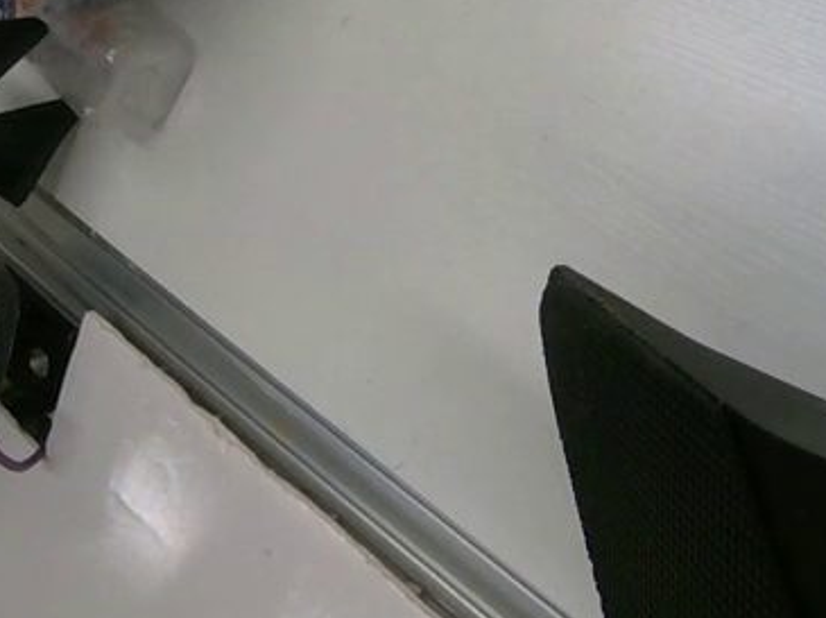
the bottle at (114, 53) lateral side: left
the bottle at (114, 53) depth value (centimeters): 51.1
